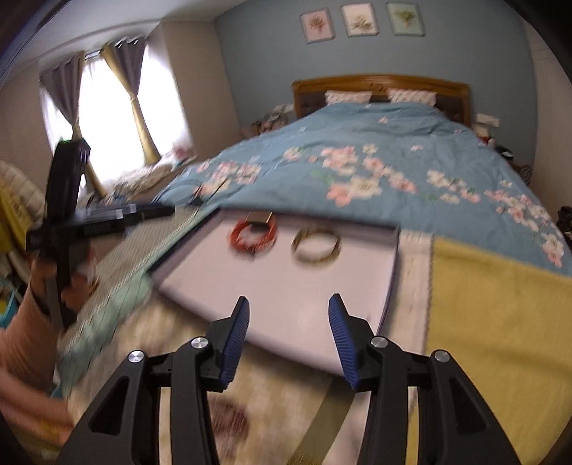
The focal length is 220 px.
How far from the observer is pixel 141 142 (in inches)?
74.75

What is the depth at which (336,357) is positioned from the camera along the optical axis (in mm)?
172

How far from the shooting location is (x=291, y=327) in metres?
0.205

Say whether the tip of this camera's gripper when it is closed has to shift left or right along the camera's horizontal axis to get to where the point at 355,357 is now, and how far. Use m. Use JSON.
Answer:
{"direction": "right", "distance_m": 0.024}

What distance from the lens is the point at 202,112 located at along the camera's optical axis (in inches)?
83.44

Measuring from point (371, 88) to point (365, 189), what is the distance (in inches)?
70.39

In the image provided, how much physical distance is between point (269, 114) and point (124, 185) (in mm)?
1849

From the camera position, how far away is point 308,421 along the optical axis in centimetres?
13.2

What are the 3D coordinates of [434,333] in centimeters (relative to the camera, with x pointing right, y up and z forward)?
(13.9, -8.1, 16.1)

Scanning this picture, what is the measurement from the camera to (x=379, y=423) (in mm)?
41

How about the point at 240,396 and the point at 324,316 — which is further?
the point at 324,316

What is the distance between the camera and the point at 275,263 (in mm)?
280

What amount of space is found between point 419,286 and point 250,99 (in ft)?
9.680

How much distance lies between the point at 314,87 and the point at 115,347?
2.460m

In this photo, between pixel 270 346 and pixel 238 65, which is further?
pixel 238 65

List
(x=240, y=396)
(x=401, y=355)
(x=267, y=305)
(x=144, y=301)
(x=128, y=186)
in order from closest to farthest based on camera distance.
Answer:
(x=401, y=355), (x=240, y=396), (x=267, y=305), (x=144, y=301), (x=128, y=186)

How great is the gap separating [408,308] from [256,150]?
1192mm

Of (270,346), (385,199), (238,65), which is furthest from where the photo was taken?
(238,65)

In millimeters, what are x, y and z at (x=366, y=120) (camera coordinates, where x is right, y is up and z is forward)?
(530, 845, 1219)

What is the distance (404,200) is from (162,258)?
51.4 centimetres

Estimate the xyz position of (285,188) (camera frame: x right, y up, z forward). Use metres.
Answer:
(-0.005, 0.154, 0.563)

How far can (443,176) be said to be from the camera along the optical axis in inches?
23.71

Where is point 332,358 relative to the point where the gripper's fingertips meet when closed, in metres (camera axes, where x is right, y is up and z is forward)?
(0.038, -0.061, 0.043)

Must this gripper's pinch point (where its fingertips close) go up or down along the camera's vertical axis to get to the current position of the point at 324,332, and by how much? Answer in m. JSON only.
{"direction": "down", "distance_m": 0.043}

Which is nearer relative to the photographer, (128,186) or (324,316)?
(324,316)

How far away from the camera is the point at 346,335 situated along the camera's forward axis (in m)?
0.086

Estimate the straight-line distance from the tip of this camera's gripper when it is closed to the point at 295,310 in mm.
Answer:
95
